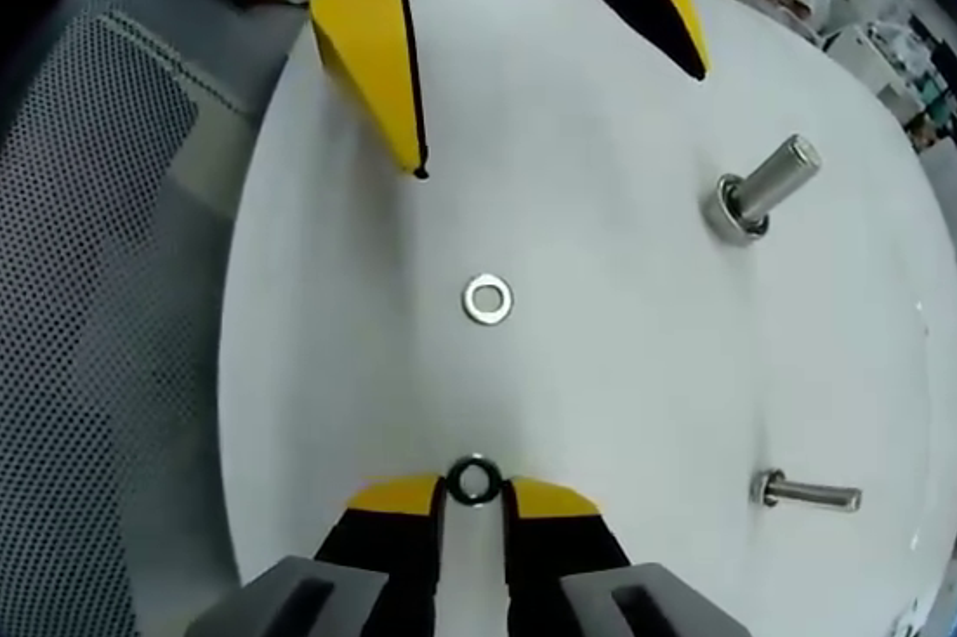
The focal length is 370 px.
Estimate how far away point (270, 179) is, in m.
0.153
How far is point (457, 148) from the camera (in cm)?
15.4
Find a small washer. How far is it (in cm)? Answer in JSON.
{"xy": [469, 460], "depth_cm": 12.3}
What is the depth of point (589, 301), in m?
0.137
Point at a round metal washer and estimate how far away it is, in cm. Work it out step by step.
Location: (485, 282)
Opposite edges: (469, 282), (504, 316)
Size in pixels = sqrt((504 - 469)^2 + (316 - 282)^2) = 49 px
Actual size: about 1.8 cm
Depth = focal length * actual size / size in pixels = 370 * 1.8 / 49 = 13.6 cm
